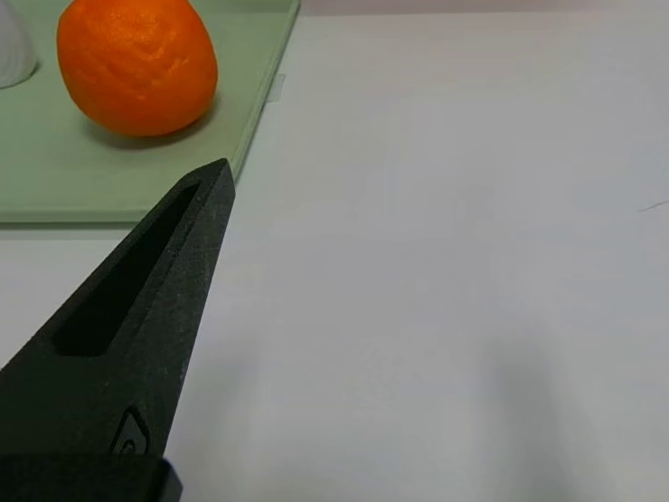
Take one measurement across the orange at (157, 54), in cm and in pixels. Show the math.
Physical size ≈ 6.9 cm
Opposite edges: (61, 74), (212, 44)
Size in the image = sqrt((212 - 61)^2 + (74 - 44)^2) = 154 px
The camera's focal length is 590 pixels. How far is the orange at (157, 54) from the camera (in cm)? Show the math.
Distance from the camera = focal length * physical size / size in the image = 590 * 6.9 / 154 = 26.4 cm
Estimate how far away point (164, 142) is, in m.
0.305
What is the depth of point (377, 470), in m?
0.178
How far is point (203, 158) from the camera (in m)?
0.293
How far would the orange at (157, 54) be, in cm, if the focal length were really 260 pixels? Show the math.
Distance from the camera = focal length * physical size / size in the image = 260 * 6.9 / 154 = 11.6 cm
